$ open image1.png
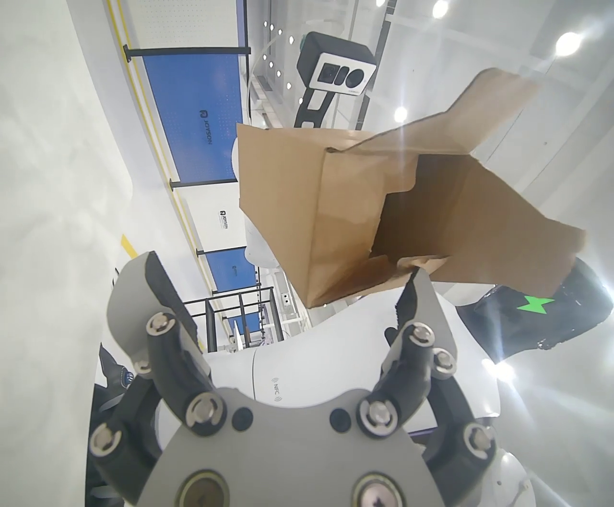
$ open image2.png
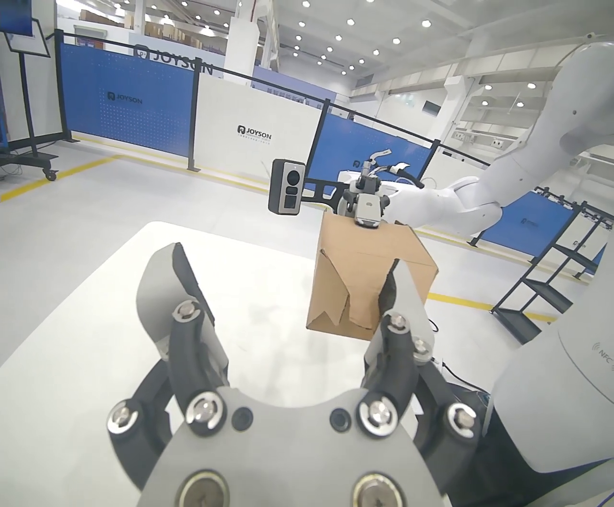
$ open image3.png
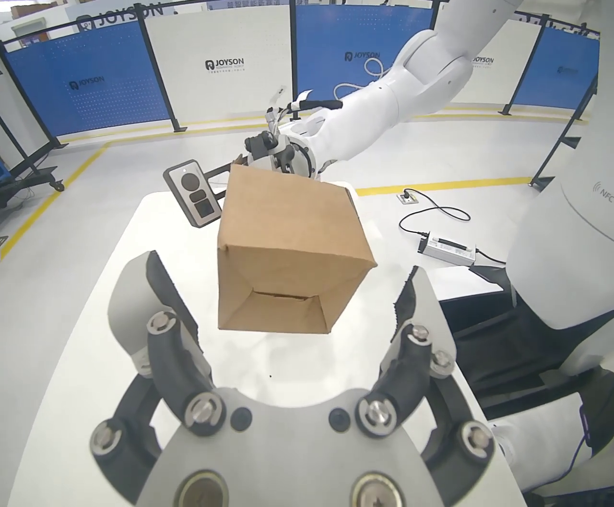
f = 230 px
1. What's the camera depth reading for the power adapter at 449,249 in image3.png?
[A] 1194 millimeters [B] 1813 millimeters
A
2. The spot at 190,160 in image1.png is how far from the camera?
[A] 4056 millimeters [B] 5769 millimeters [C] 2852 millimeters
C
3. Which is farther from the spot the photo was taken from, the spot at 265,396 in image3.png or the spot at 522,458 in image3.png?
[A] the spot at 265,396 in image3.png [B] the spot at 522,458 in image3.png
B
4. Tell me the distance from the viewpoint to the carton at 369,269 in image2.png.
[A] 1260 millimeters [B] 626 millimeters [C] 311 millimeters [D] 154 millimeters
D
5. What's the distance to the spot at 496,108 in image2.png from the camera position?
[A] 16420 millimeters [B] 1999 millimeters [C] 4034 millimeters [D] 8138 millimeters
C
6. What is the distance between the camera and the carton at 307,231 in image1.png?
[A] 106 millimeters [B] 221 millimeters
A
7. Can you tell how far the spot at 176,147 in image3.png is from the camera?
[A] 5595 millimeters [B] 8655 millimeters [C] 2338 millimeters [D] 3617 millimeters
C
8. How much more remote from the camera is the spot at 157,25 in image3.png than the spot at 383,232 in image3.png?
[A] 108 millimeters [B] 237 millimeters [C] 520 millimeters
C
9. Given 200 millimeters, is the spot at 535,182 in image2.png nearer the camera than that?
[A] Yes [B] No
B
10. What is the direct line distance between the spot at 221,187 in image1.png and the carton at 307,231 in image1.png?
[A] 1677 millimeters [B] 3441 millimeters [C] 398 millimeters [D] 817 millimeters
B
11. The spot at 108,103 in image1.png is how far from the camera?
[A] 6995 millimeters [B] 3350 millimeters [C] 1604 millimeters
C
